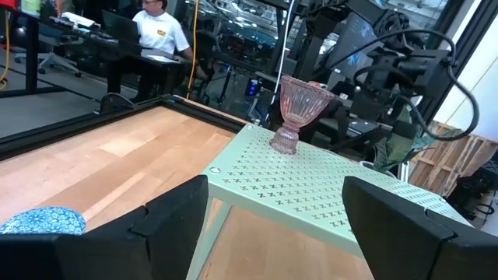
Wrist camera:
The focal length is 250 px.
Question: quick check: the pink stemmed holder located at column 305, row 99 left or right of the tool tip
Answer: right

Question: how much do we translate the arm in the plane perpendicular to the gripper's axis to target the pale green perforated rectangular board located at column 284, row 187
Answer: 2 centimetres right; 7 centimetres down

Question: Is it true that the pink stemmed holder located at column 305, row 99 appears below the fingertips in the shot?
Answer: no

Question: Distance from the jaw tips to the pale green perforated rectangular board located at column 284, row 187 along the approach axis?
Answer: 11 centimetres

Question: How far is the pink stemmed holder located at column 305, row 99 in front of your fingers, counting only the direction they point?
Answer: 20 centimetres

